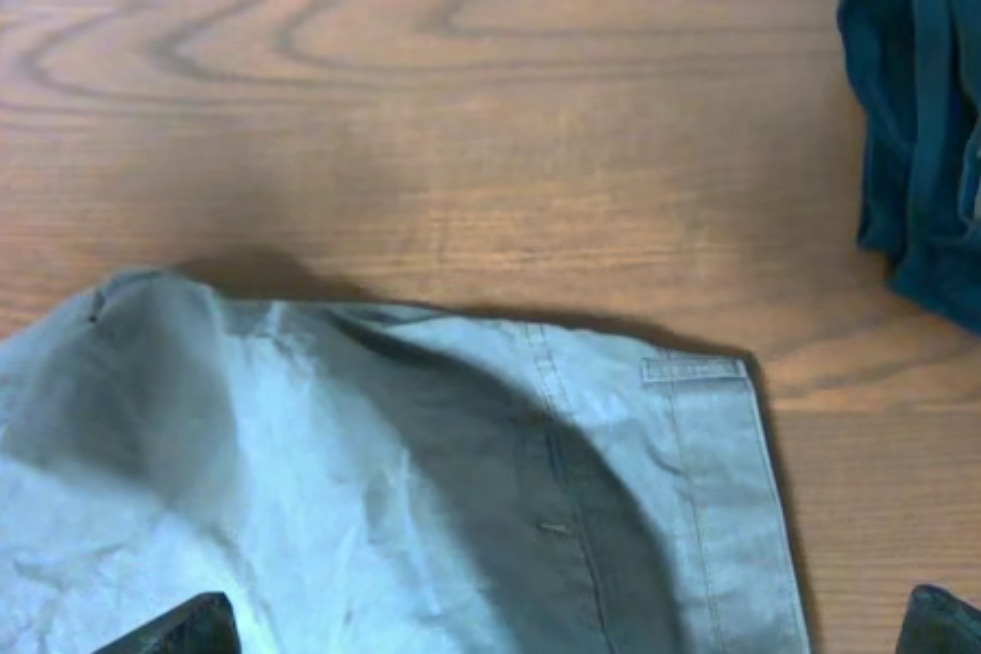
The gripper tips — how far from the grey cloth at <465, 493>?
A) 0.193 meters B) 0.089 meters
A
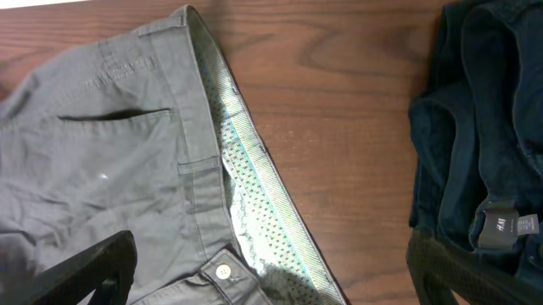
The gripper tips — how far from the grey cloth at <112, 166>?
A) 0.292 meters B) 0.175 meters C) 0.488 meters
A
